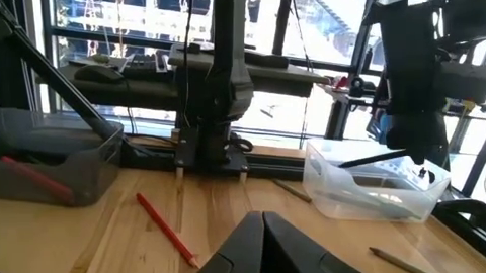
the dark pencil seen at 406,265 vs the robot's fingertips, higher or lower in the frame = Lower.
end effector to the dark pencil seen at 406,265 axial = 0.231 m.
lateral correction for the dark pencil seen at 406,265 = 0.197 m right.
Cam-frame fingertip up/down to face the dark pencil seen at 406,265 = Down.
